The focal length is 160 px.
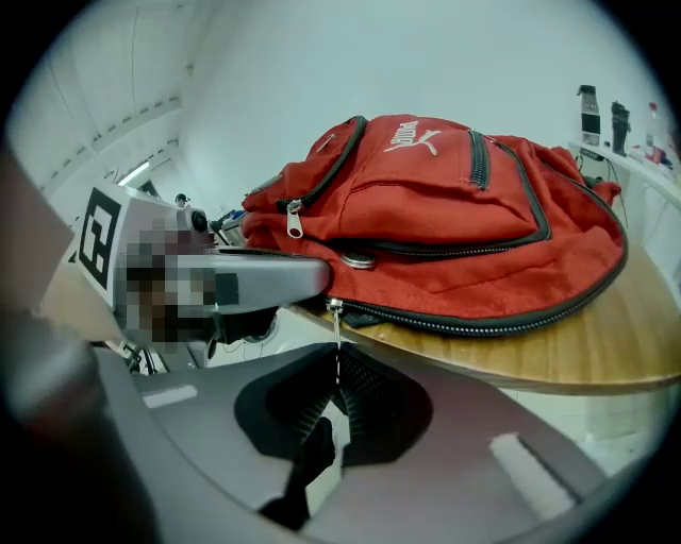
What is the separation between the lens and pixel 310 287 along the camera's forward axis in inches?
4.21

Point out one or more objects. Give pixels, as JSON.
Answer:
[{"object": "main zipper", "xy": [499, 327]}]

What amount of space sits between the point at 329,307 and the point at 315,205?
101 mm

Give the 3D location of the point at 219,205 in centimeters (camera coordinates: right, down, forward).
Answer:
(-235.7, -121.5, 256.2)

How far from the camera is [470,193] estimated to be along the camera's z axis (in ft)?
0.282

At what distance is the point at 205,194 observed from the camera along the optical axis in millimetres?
2555

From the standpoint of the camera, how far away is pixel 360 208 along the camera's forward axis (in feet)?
0.379

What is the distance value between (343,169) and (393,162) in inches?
2.60

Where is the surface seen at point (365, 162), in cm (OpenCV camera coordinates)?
(2.5, -10.9, 14.6)

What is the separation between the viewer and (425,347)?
82 millimetres

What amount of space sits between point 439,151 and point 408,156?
2.8 centimetres

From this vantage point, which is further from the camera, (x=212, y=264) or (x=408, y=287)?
(x=408, y=287)

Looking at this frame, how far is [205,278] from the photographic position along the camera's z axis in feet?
0.247

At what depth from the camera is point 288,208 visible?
151 mm

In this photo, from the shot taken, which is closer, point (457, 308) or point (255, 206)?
point (457, 308)

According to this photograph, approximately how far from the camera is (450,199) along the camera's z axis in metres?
0.092

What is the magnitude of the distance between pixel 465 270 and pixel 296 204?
15.2 cm

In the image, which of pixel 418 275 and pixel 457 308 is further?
pixel 418 275
